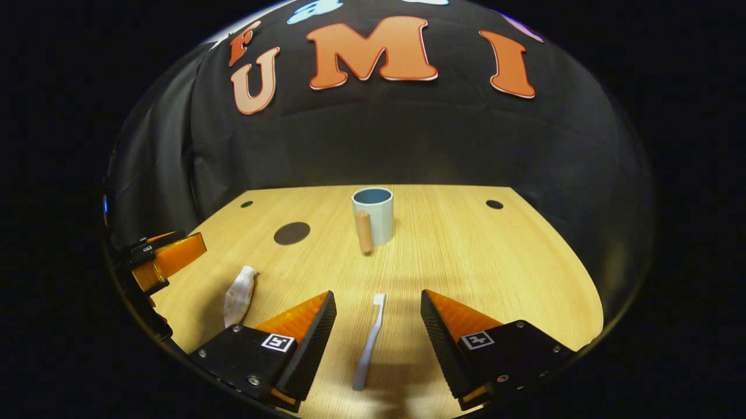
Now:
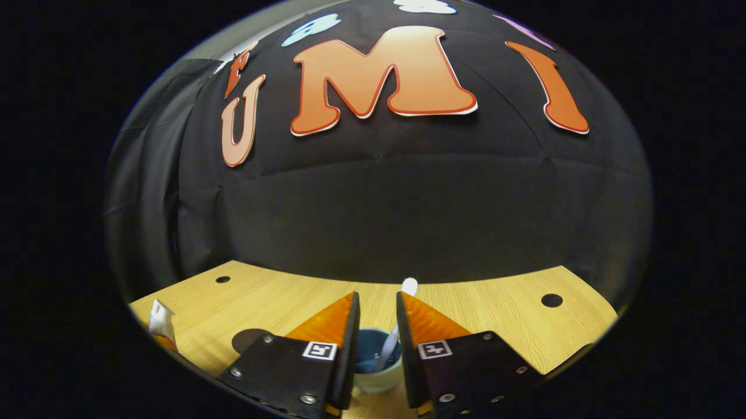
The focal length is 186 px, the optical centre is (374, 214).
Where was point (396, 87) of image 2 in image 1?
[385, 62]
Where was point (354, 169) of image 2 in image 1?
[356, 110]
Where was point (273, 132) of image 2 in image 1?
[290, 87]
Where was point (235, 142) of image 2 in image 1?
[253, 96]
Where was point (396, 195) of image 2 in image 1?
[382, 125]
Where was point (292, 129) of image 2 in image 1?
[311, 85]
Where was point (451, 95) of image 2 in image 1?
[421, 68]
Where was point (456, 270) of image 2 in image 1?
[422, 175]
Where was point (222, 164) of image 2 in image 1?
[235, 114]
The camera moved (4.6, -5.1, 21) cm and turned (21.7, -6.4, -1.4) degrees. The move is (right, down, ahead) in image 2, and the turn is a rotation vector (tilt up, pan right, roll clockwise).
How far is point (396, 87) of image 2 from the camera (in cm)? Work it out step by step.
In image 1: (385, 62)
Lens distortion: too large to triangulate
Estimated depth ≈ 24.9 cm
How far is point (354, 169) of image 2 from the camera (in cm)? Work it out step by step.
In image 1: (356, 110)
Lens distortion: too large to triangulate
Estimated depth ≈ 32.1 cm
